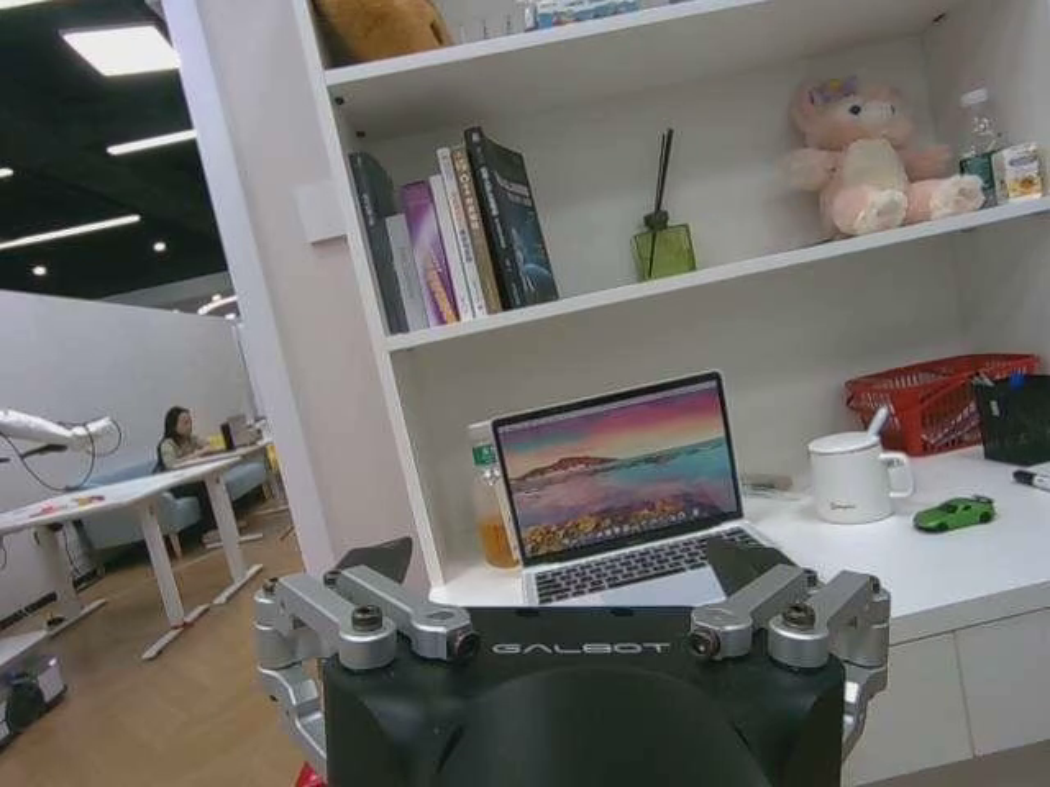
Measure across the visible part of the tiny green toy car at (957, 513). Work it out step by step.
Physical size ~ 8.5 cm
Edges: (914, 523), (994, 505)
Apparent size = sqrt((994 - 914)**2 + (523 - 505)**2) = 82 px
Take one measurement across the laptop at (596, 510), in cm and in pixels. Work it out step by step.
Physical size ~ 29.9 cm
Edges: (512, 529), (737, 481)
Apparent size = sqrt((737 - 512)**2 + (529 - 481)**2) = 230 px
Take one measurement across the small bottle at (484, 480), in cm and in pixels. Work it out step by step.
Physical size ~ 20.1 cm
Edges: (475, 425), (500, 567)
Apparent size = sqrt((500 - 475)**2 + (567 - 425)**2) = 144 px
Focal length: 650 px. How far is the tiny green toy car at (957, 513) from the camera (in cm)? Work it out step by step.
Distance = focal length * physical size / apparent size = 650 * 8.5 / 82 = 67.4 cm
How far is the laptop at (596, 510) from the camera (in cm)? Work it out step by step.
Distance = focal length * physical size / apparent size = 650 * 29.9 / 230 = 84.5 cm
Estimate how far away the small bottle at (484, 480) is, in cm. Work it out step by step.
Distance = focal length * physical size / apparent size = 650 * 20.1 / 144 = 90.7 cm
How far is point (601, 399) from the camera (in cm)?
80.9
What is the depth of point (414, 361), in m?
1.08
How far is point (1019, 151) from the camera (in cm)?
90.3
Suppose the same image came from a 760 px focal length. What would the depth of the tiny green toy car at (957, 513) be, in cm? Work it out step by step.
Distance = focal length * physical size / apparent size = 760 * 8.5 / 82 = 78.8 cm
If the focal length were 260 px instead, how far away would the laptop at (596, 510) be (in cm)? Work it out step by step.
Distance = focal length * physical size / apparent size = 260 * 29.9 / 230 = 33.8 cm
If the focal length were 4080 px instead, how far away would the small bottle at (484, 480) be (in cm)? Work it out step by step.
Distance = focal length * physical size / apparent size = 4080 * 20.1 / 144 = 569.5 cm
